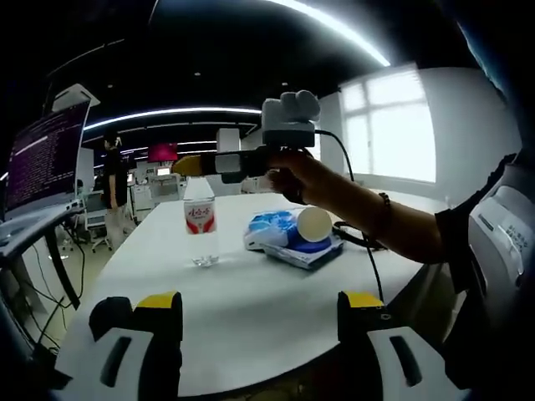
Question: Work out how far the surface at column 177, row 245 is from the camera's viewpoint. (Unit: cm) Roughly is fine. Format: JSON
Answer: {"answer_cm": 39}

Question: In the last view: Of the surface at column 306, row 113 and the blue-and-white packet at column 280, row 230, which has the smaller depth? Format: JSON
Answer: {"answer": "surface at column 306, row 113"}

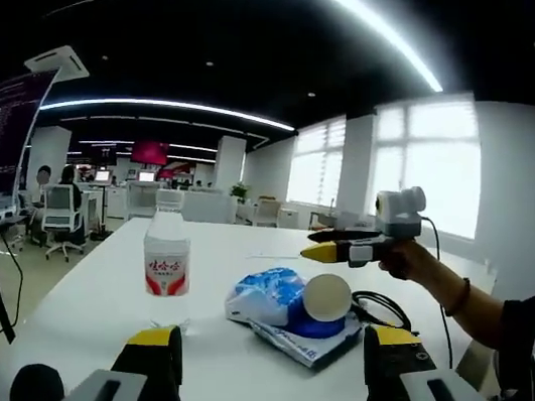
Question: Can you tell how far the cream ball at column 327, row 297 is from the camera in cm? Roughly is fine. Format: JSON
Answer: {"answer_cm": 28}

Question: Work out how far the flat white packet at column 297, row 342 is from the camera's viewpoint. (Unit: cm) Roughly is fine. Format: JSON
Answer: {"answer_cm": 22}

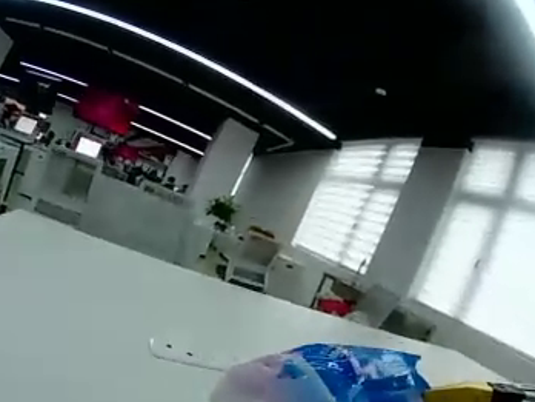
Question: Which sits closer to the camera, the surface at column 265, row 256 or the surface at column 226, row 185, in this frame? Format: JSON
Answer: {"answer": "surface at column 265, row 256"}

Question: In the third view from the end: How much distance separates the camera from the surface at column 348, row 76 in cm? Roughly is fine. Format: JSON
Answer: {"answer_cm": 223}

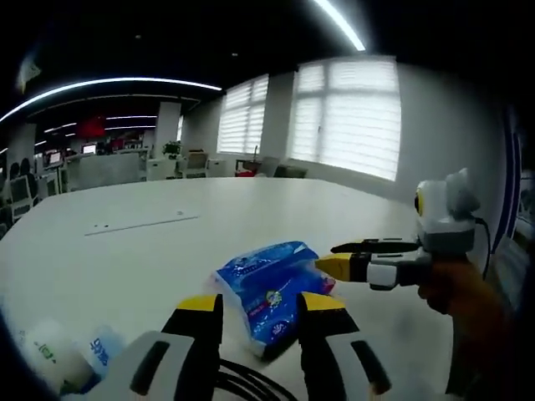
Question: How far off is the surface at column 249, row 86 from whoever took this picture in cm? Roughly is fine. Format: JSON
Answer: {"answer_cm": 328}

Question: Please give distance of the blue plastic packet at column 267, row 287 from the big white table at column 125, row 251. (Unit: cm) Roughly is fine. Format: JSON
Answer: {"answer_cm": 25}

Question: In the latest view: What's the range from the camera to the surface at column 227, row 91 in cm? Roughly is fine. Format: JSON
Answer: {"answer_cm": 387}

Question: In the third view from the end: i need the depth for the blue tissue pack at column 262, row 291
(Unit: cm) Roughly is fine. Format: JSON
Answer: {"answer_cm": 27}

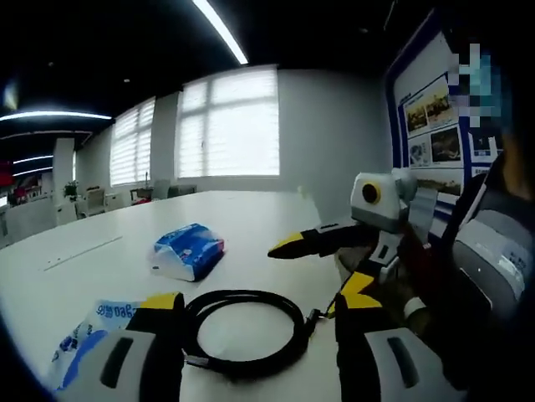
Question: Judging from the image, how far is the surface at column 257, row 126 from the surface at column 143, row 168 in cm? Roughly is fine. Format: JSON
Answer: {"answer_cm": 240}

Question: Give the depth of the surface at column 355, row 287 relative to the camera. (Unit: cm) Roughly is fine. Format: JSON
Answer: {"answer_cm": 12}

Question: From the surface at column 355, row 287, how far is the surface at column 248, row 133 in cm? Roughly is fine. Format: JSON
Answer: {"answer_cm": 245}

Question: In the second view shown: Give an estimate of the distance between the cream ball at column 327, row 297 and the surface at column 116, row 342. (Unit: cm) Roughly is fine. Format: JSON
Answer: {"answer_cm": 29}

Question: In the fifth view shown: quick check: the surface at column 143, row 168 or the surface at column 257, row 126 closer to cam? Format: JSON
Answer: {"answer": "surface at column 257, row 126"}

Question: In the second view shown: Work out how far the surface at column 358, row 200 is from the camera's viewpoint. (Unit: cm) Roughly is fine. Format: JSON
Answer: {"answer_cm": 308}

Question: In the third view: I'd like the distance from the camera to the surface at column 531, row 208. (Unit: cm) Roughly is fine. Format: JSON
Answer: {"answer_cm": 195}

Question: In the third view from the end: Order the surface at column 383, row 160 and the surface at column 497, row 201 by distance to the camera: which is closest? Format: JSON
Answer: {"answer": "surface at column 497, row 201"}

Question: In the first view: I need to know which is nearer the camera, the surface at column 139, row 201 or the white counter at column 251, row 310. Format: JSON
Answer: {"answer": "white counter at column 251, row 310"}

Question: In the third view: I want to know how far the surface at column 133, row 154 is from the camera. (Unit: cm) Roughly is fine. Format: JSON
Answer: {"answer_cm": 586}

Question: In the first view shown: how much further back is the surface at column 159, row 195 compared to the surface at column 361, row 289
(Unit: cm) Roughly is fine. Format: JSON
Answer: {"answer_cm": 196}

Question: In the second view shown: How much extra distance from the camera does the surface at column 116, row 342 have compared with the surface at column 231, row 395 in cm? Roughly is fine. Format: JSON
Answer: {"answer_cm": 3}

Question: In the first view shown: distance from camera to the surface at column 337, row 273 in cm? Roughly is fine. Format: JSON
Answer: {"answer_cm": 26}

